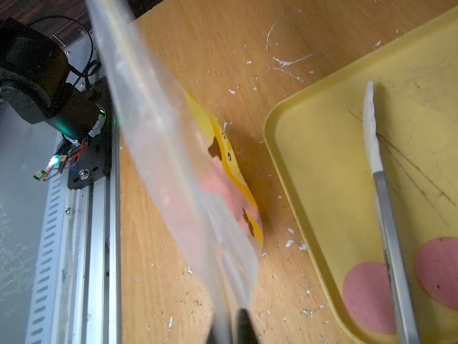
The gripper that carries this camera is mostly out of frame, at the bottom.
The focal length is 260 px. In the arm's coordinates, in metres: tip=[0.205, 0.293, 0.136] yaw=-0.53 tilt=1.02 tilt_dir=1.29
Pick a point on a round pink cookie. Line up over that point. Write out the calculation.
Round pink cookie: at (457, 271)
Spot straight below the gripper: (289, 329)
Offset right in the image: about 0.114 m
Offset up in the image: about 0.032 m
Image right, in the arm's axes = (cos(yaw), sin(yaw)) = (cos(-0.53), sin(-0.53)) = (0.863, -0.506)
Image up, in the arm's axes = (-sin(yaw), cos(yaw)) = (0.506, 0.863)
Move = offset right * image right + offset up * image up = 0.114 * (0.863, -0.506) + 0.032 * (0.506, 0.863) = (0.115, -0.030) m
Goal = tip + move = (0.205, 0.293) + (0.115, -0.030) = (0.320, 0.263) m
Length of the move = sqrt(0.115^2 + (-0.030)^2) = 0.119 m
Lined up before moving (within 0.02 m)? 0.119 >= 0.02, so no
